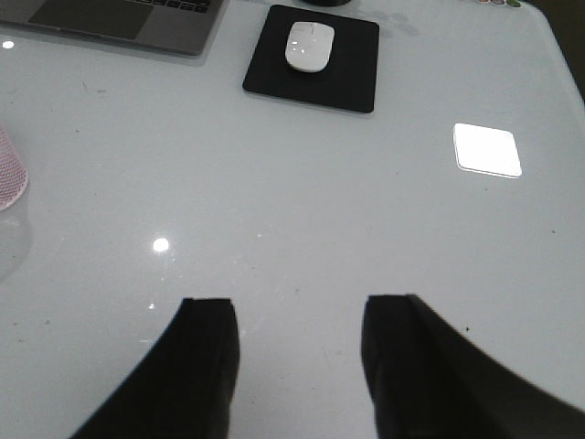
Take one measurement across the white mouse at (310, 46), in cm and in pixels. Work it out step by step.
True span ≈ 5.7 cm
Endpoints: (287, 42), (330, 51)
Span in pixels = √((330 − 287)² + (51 − 42)²) = 44 px
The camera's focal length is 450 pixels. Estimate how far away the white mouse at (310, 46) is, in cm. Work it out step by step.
Distance from the camera = focal length × true span ÷ span in pixels = 450 × 5.7 ÷ 44 = 58.3 cm
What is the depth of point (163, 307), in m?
0.374
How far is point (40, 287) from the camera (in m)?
0.374
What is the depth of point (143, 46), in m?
0.575
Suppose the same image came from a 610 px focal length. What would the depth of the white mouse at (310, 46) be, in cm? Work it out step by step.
Distance from the camera = focal length × true span ÷ span in pixels = 610 × 5.7 ÷ 44 = 79.0 cm
